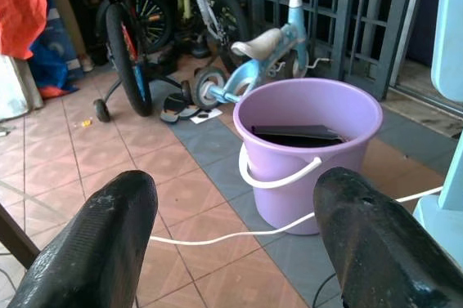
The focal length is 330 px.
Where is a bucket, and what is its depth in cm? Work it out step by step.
Location: (281, 172)
Edges: (240, 172), (378, 103)
Size in the image = sqrt((378 - 240)^2 + (172 - 103)^2) = 154 px
True size: about 36.1 cm
Depth = focal length * true size / size in the image = 330 * 36.1 / 154 = 77.4 cm
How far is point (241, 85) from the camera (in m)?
1.321
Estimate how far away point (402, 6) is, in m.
1.071
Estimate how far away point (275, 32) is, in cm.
126.8
